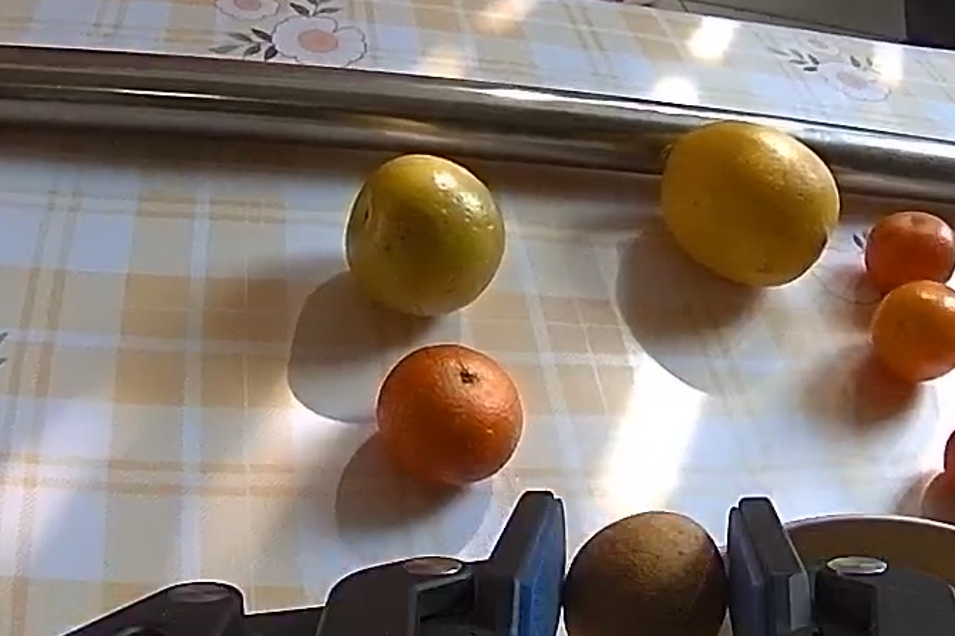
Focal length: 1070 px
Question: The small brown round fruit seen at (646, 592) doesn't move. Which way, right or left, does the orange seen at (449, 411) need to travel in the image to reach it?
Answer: Right

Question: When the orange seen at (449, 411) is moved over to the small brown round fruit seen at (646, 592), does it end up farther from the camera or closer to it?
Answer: Closer

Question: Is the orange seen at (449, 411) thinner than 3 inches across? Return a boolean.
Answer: True

